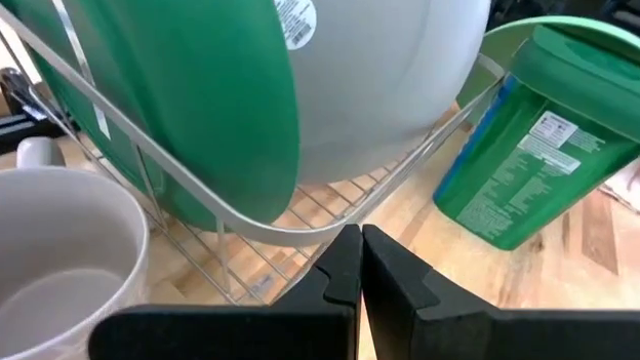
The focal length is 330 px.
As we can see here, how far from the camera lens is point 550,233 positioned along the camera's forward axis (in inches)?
17.29

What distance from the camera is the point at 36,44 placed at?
0.593 feet

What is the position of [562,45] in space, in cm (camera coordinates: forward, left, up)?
(30.5, -22.5, 12.4)

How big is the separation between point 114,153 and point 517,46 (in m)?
0.422

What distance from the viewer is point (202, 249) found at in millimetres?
285

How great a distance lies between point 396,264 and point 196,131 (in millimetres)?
96

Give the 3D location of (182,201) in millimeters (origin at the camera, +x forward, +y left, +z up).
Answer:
(179, 74, -12)

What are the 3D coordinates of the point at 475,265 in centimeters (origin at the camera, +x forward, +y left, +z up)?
(35.8, -17.0, -9.3)

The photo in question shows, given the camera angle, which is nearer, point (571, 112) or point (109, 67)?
point (109, 67)

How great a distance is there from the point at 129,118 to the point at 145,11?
0.201 feet

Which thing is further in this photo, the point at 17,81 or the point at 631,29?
the point at 631,29

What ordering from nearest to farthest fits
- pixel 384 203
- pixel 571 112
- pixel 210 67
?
pixel 210 67 → pixel 571 112 → pixel 384 203

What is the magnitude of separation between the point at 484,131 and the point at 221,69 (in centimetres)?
30.5

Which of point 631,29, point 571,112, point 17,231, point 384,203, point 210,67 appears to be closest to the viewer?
point 210,67

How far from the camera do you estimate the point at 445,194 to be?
40.0 cm

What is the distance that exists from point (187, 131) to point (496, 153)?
0.307 m

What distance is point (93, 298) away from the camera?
22.6cm

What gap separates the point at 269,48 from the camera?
0.364ft

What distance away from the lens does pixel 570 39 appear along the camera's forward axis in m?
0.347

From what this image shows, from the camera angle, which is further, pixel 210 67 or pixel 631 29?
pixel 631 29

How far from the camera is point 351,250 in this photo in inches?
3.27

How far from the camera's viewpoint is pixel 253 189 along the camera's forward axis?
0.151m

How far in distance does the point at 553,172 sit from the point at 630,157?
0.180 feet
